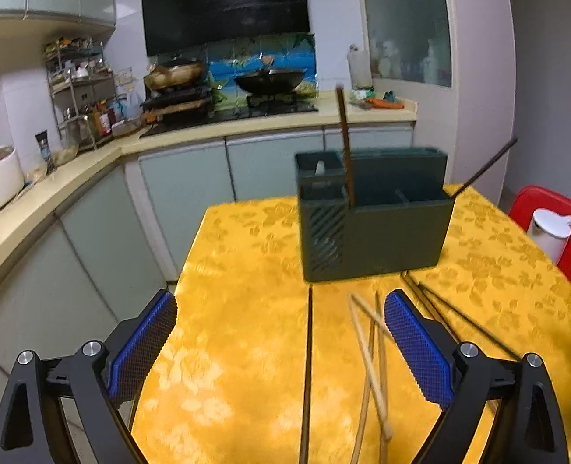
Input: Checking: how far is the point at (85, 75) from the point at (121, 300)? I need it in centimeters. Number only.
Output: 106.4
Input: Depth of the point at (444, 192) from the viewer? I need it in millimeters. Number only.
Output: 327
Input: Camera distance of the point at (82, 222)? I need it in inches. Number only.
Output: 26.0
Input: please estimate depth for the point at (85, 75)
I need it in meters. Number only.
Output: 0.857
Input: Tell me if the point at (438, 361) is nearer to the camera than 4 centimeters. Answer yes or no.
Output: no
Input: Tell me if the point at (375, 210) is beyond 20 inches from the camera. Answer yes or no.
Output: no
